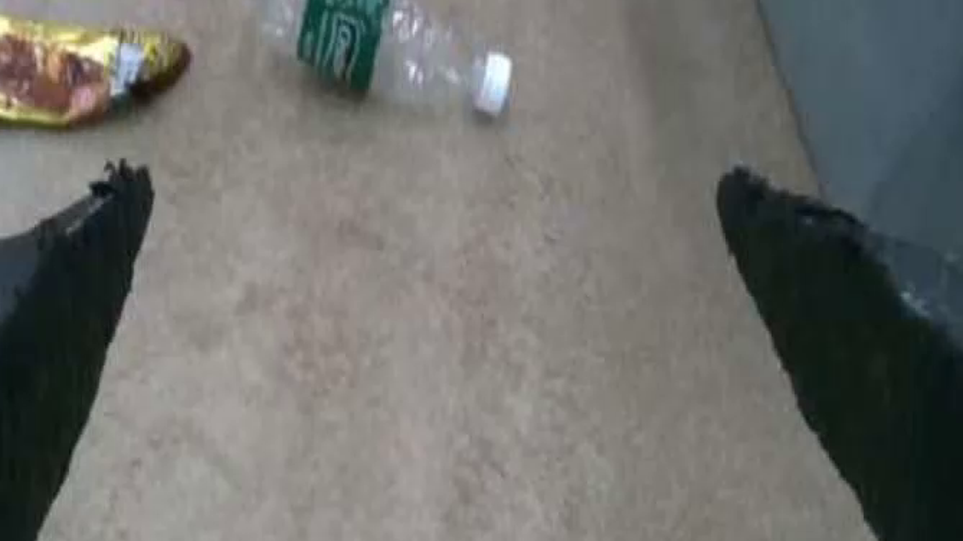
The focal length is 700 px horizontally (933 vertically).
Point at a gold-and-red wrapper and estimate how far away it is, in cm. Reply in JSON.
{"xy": [29, 66], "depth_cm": 48.1}
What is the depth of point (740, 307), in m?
0.430
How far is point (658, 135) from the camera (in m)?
0.513
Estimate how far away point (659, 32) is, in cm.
58.9
